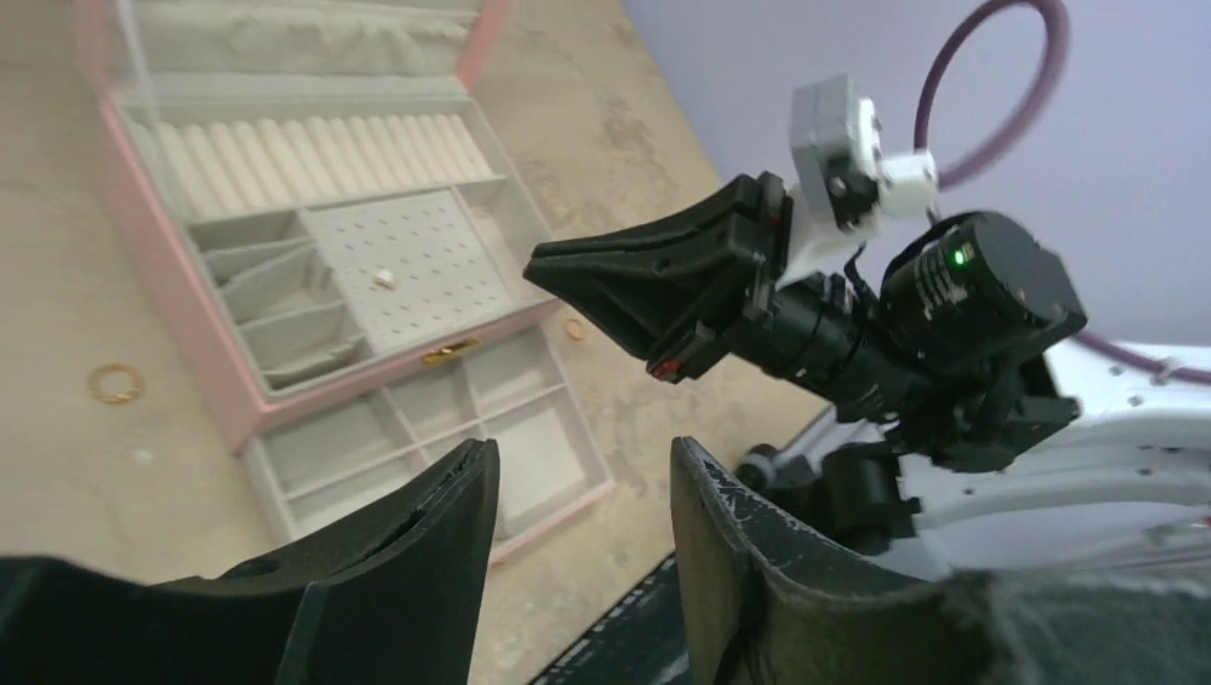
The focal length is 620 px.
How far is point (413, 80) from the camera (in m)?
0.42
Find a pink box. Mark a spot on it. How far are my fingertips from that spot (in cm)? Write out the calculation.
Where the fingertips would meet: at (582, 452), depth ≈ 14.8 cm
Pink box: at (330, 221), depth ≈ 35.1 cm
Ahead = object depth - fingertip depth = 35.1 - 14.8 = 20.3 cm
Right of the fingertips ≈ -15.6 cm
Down from the fingertips ≈ -9.8 cm
Distance = √(ahead² + right² + down²) = √(20.3² + (-15.6)² + (-9.8)²) = 27.4 cm
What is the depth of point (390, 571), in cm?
7.5
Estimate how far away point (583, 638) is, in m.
0.43
